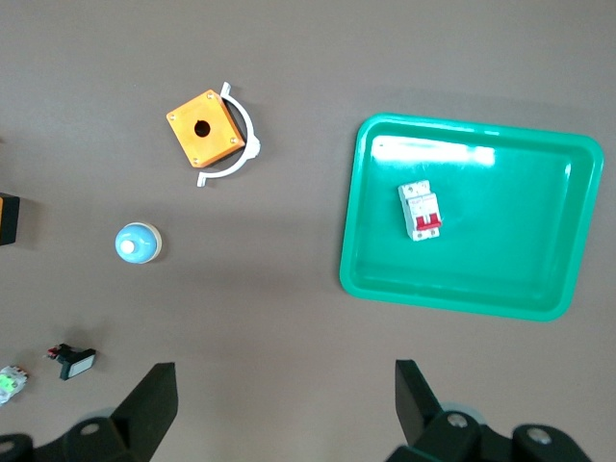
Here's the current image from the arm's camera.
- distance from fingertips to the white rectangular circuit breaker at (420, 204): 36.0 centimetres
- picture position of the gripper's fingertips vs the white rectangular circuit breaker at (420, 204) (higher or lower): lower
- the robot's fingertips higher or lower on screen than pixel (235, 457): higher
